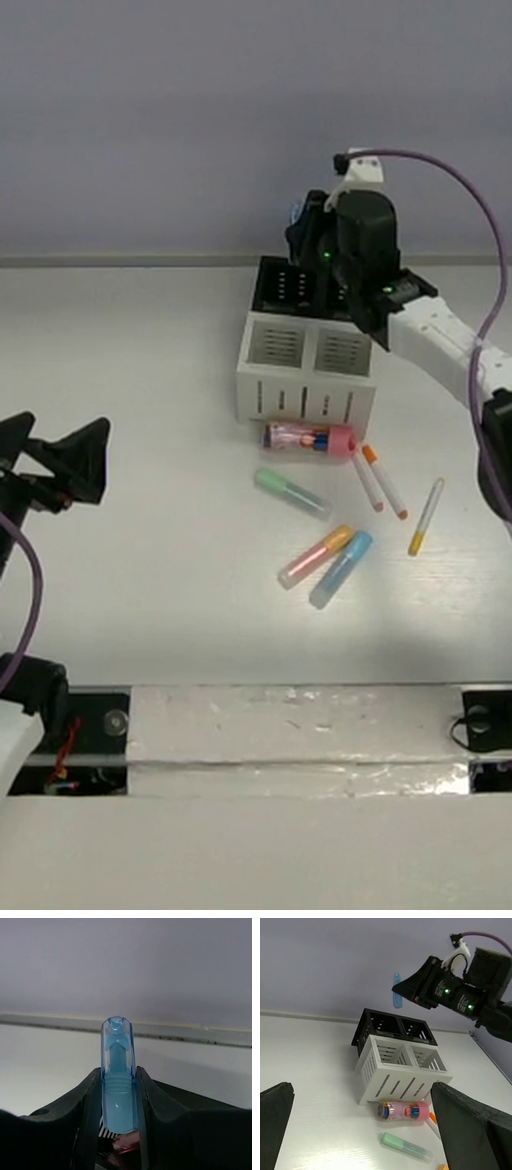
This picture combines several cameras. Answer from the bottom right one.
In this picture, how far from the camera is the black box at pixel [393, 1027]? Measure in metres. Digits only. 0.637
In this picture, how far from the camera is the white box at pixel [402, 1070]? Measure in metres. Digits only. 0.484
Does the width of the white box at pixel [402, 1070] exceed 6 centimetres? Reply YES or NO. YES
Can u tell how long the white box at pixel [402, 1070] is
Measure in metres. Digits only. 0.224
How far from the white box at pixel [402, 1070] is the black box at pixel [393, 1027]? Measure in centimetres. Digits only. 18.9
